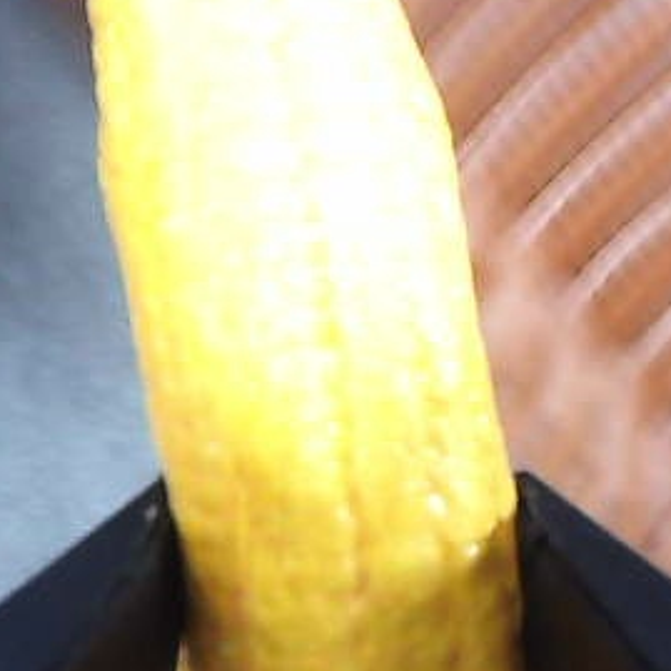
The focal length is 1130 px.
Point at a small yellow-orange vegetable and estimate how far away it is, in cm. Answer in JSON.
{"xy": [293, 407], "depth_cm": 10.3}
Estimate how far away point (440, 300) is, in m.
0.11
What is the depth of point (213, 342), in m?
0.10
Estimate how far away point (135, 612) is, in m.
0.10
